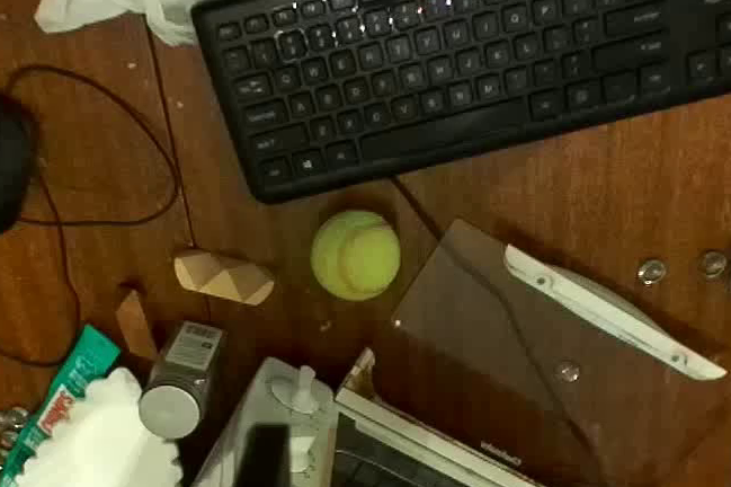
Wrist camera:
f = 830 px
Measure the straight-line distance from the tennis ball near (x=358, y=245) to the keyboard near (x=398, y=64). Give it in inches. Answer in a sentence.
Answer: The keyboard near (x=398, y=64) lies at a distance from the tennis ball near (x=358, y=245) of about 4.7 inches.
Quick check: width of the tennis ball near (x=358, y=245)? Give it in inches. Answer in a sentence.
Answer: The real width of the tennis ball near (x=358, y=245) is roughly 2.4 inches.
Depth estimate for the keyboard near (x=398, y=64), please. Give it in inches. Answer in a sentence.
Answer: The distance from the camera to the keyboard near (x=398, y=64) is 21.3 inches.
